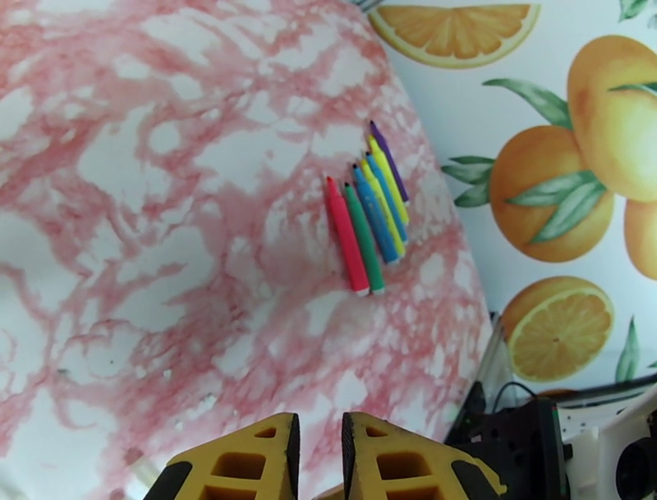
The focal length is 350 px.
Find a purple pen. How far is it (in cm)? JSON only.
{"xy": [379, 137], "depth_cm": 43.3}
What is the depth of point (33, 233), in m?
0.154
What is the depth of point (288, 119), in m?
0.334
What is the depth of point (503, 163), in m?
0.573
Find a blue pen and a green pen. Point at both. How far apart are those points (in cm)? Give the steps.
Blue pen: pixel (370, 206), depth ≈ 38.5 cm
Green pen: pixel (365, 243), depth ≈ 36.2 cm
Gap in the image plane ≈ 4.4 cm
Depth gap = 38.5 - 36.2 = 2.3 cm
Total distance = √(gap in the image plane² + depth gap²) = √(4.4² + 2.3²) = 5.0 cm
